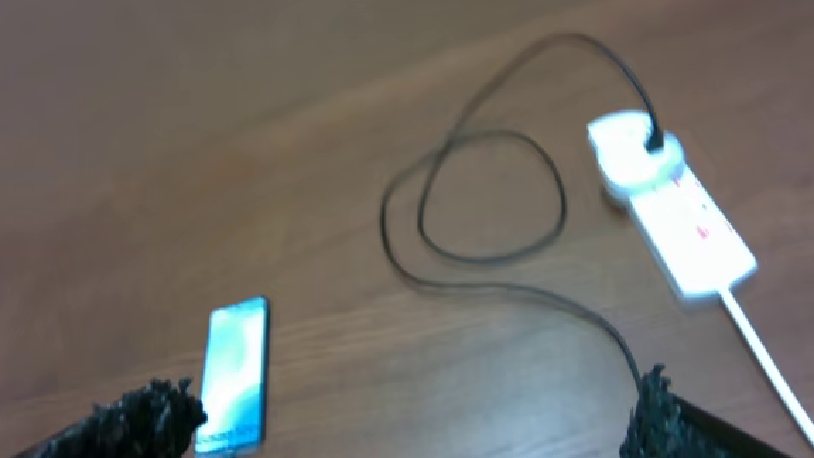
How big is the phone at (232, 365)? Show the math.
Physical size ~ 16.1 cm
Edges: (229, 455), (235, 304)
Size in pixels = sqrt((235 - 229)**2 + (455 - 304)**2) = 151 px
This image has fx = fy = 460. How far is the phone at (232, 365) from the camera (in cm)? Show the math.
Distance = focal length * physical size / size in pixels = 460 * 16.1 / 151 = 49.0 cm
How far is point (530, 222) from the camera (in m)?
0.475
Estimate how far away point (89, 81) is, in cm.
64.2
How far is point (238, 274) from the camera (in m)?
0.564
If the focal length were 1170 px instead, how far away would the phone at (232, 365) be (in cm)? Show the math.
Distance = focal length * physical size / size in pixels = 1170 * 16.1 / 151 = 124.7 cm
